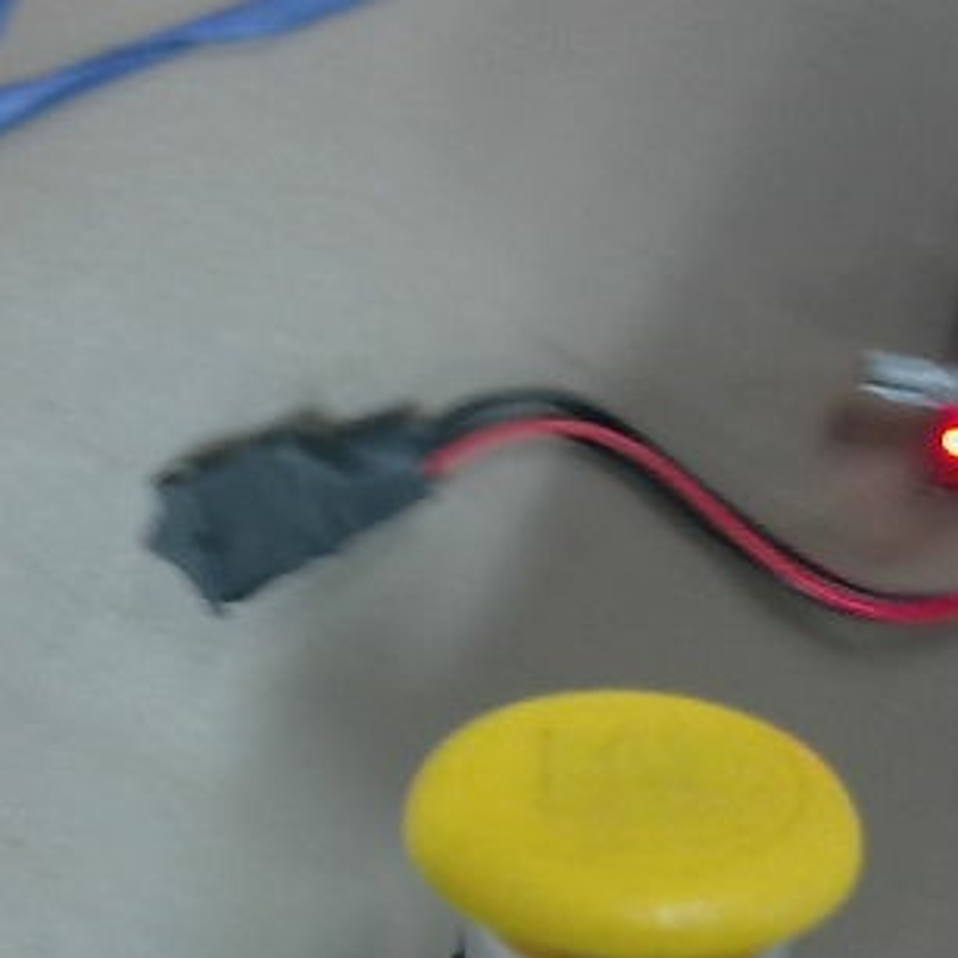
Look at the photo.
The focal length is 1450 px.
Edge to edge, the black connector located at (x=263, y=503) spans 18 mm.
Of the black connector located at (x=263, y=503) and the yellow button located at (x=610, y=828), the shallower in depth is the yellow button.
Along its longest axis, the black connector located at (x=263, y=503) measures 41 mm.
